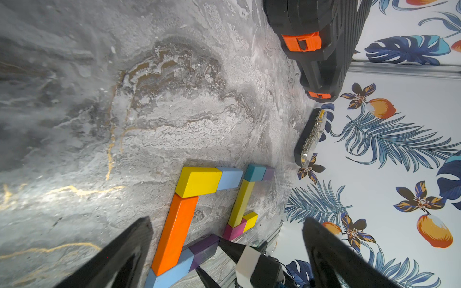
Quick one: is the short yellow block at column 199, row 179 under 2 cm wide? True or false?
False
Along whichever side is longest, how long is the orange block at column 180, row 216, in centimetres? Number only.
9.3
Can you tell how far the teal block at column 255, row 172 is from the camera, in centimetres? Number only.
31.3
